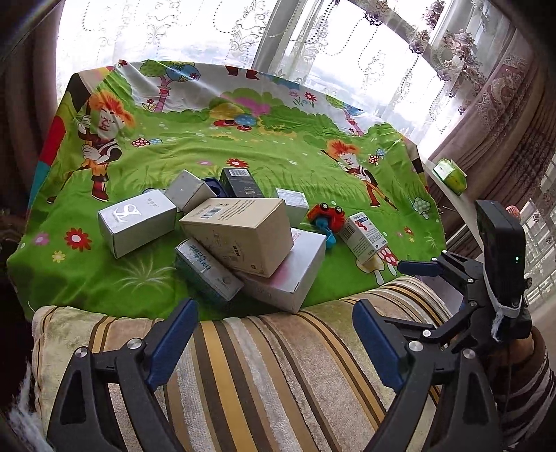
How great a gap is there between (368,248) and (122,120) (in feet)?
1.611

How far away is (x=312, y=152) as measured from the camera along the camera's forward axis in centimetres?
50.3

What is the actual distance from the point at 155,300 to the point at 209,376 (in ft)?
0.354

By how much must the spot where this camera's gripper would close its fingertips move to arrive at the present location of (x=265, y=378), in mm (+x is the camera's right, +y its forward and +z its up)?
(-5, -17, -50)

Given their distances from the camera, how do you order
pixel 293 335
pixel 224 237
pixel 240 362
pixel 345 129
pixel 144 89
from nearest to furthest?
pixel 240 362, pixel 293 335, pixel 224 237, pixel 144 89, pixel 345 129

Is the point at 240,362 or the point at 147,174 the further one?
the point at 147,174

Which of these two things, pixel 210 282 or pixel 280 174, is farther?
pixel 280 174

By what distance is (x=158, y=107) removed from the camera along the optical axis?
14.53 inches

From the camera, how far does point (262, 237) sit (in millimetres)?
164

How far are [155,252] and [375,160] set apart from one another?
0.595 meters

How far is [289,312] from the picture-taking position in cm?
19.3

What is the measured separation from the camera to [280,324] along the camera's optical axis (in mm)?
166

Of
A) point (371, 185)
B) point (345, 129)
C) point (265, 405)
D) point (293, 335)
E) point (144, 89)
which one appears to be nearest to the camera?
point (265, 405)

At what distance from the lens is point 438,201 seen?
3.393 feet

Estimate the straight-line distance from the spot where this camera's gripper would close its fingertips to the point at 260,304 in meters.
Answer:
0.097

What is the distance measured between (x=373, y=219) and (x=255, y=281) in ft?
1.035

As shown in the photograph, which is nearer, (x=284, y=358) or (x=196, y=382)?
(x=196, y=382)

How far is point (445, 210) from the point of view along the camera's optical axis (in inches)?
41.83

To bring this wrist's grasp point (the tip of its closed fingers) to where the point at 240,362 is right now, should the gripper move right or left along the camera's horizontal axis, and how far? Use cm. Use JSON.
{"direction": "left", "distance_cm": 2.1}

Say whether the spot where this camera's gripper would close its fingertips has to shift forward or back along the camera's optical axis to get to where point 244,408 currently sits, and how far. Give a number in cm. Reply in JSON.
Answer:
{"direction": "back", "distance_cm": 3.7}

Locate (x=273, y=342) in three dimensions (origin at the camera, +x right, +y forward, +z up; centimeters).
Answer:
(0.0, 14.2, -7.3)

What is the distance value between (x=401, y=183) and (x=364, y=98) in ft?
1.305

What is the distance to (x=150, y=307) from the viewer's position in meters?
0.171

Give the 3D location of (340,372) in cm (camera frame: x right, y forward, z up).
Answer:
(4.7, 12.5, -9.2)

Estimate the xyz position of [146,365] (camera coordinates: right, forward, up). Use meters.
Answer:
(-0.050, 0.062, -0.049)

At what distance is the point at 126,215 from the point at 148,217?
2.4 centimetres

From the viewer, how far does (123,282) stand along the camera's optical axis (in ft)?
0.561
